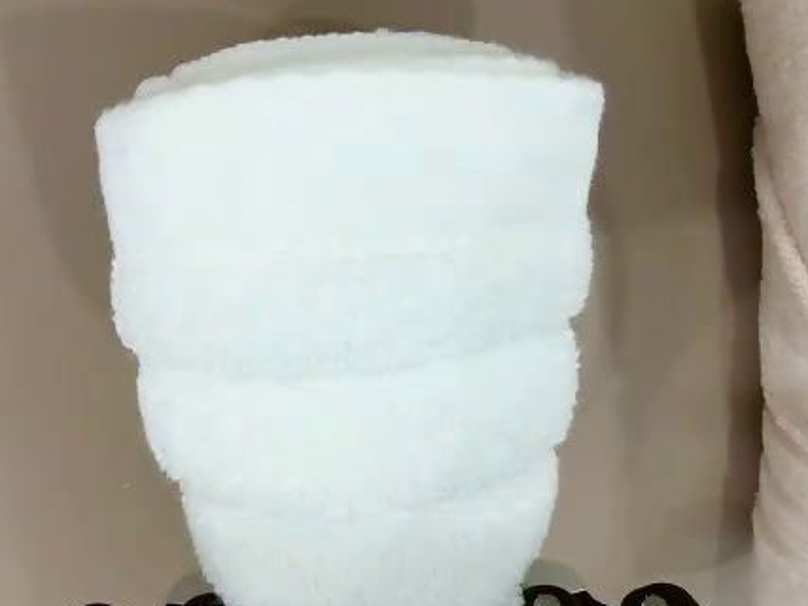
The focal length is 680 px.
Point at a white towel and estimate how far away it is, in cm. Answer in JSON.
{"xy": [354, 385], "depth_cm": 7.8}
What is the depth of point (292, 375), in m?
0.08
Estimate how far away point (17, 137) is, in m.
0.14
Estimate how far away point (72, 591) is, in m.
0.17
